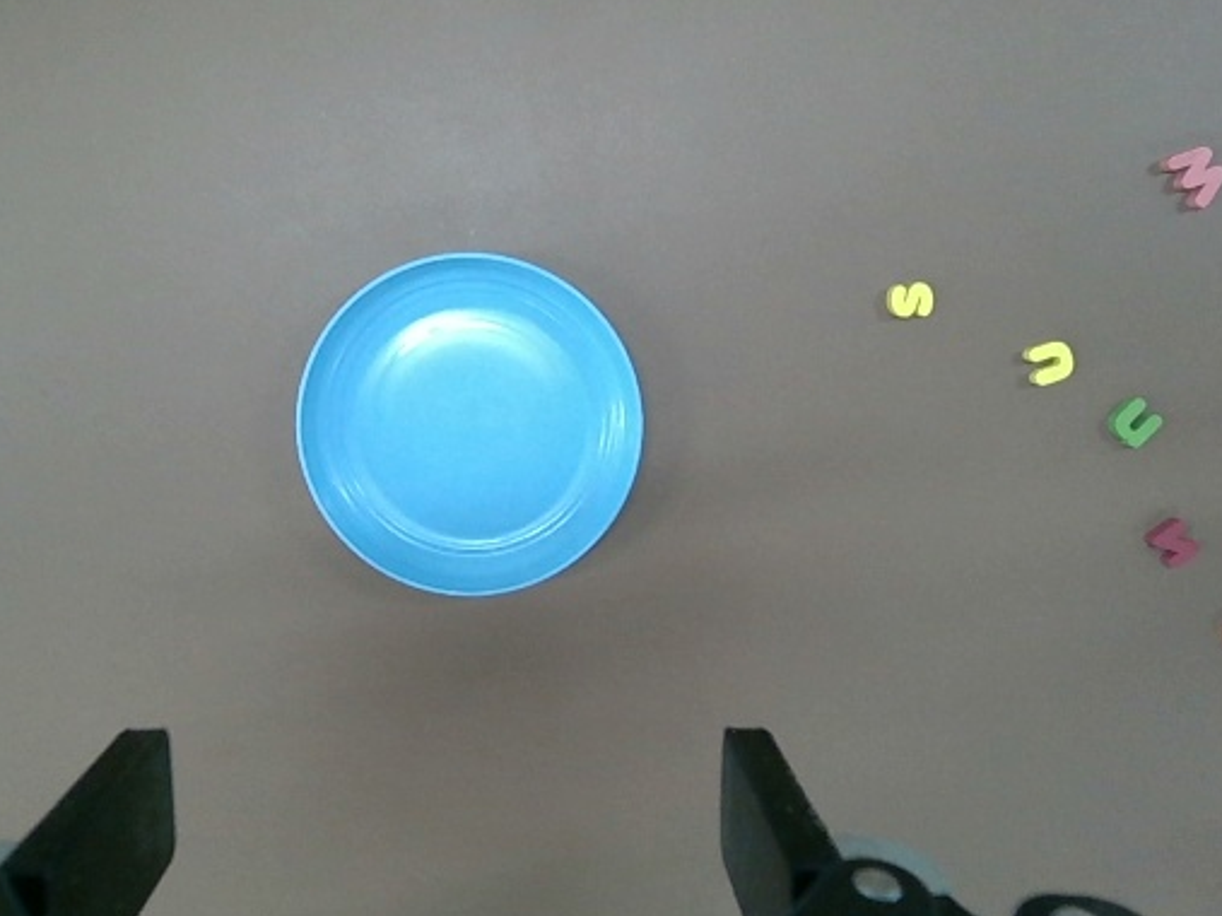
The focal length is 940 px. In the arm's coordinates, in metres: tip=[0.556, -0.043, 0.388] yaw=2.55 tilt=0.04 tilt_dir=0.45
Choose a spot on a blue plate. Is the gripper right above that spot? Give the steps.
Blue plate: at (471, 423)
Where the gripper would land: (504, 422)
Error right in the image ≈ -0.019 m
Error up in the image ≈ 0.000 m
Image right, in the arm's axes = (cos(yaw), sin(yaw)) = (cos(2.55), sin(2.55)) = (-0.830, 0.558)
Image up, in the arm's axes = (-sin(yaw), cos(yaw)) = (-0.558, -0.830)
Move = error right × image right + error up × image up = -0.019 × (-0.830, 0.558) + 0.000 × (-0.558, -0.830) = (0.016, -0.011) m
Goal = tip + move = (0.556, -0.043) + (0.016, -0.011) = (0.572, -0.054) m
Length of the move = √(0.016² + (-0.011)²) = 0.019 m
Lined up (within 0.02 m)? 0.019 < 0.02, so yes
